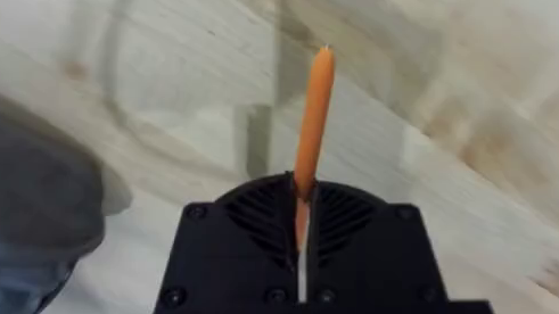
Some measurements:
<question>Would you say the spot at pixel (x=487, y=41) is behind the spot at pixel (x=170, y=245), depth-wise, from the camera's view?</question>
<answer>No.</answer>
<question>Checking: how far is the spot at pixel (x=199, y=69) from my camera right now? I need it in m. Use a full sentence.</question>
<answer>In this image, the depth of the spot at pixel (x=199, y=69) is roughly 0.243 meters.</answer>
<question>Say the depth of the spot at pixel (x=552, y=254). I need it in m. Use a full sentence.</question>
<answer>The estimated depth of the spot at pixel (x=552, y=254) from the camera is 0.331 meters.</answer>
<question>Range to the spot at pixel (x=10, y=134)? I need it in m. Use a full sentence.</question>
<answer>From the viewpoint of this photo, the spot at pixel (x=10, y=134) is 0.232 meters away.</answer>
